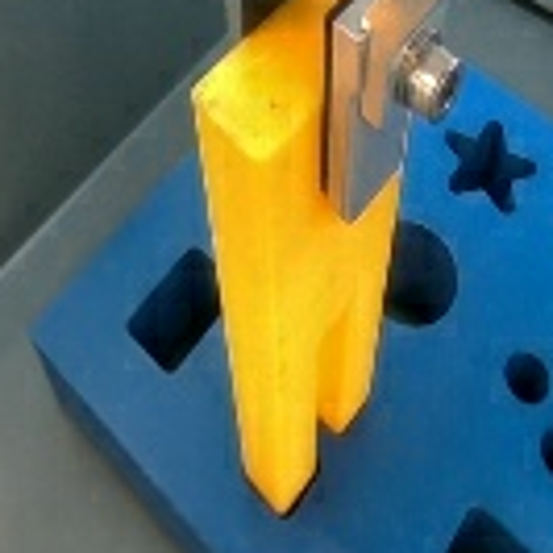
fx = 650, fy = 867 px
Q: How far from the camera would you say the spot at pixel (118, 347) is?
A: The range from the camera to the spot at pixel (118, 347) is 26.5 cm.
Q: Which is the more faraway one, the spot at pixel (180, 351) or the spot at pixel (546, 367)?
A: Measured from the camera, the farther of the spot at pixel (180, 351) and the spot at pixel (546, 367) is the spot at pixel (180, 351).
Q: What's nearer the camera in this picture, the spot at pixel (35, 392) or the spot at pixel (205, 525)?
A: Looking at the spot at pixel (35, 392) and the spot at pixel (205, 525), the camera sits closer to the spot at pixel (205, 525).
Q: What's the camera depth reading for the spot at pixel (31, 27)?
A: The spot at pixel (31, 27) has a depth from the camera of 32.1 cm.
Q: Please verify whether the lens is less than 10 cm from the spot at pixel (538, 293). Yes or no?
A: no
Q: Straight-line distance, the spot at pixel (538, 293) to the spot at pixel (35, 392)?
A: Taking depth into account, the spot at pixel (538, 293) and the spot at pixel (35, 392) are 23.4 cm apart.
